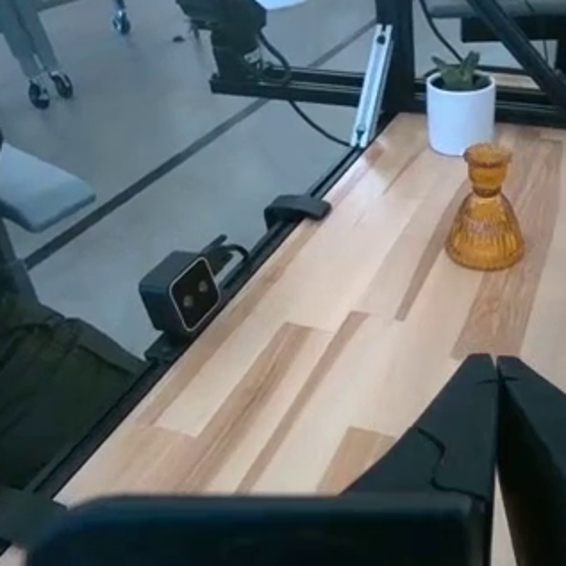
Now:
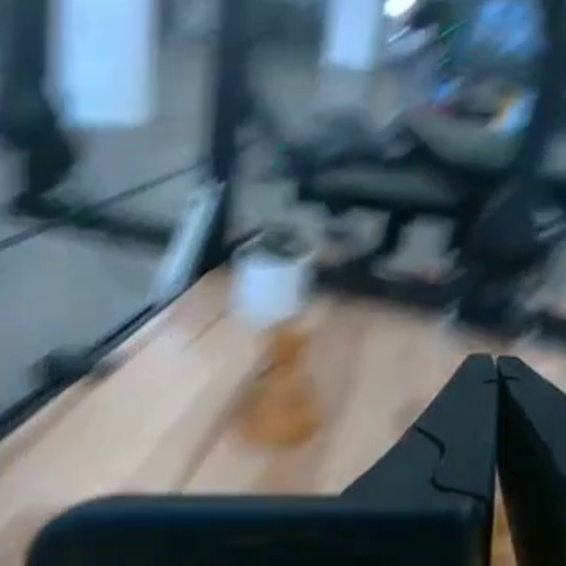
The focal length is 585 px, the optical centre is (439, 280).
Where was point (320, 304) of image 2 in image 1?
[507, 129]
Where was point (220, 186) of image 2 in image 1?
[395, 28]
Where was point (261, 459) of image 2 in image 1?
[473, 285]
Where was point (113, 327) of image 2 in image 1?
[324, 172]
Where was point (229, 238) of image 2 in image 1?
[412, 81]
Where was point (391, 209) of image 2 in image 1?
[565, 28]
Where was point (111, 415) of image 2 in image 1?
[335, 248]
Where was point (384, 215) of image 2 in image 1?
[559, 34]
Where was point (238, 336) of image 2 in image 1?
[433, 172]
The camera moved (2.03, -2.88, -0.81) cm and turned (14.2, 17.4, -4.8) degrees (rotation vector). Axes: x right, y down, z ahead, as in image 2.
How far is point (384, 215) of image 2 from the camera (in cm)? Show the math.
In image 1: (559, 34)
Lens distortion: small
Corrected for the turn = (559, 34) rotated by (-14.2, -17.4, 4.8) degrees = (390, 198)
Disparity in y = 198 − 215 = -17 px
Pixels from centre = 198 − 280 = -82 px
Depth = (focal length × move down − pixels from centre × move ahead) ÷ disparity = (585 × (-2.88) − (-82) × (-0.81)) ÷ (-17) = (-1684.8 − 66.42) ÷ (-17) = -1751.22 ÷ (-17) = 103.0 cm
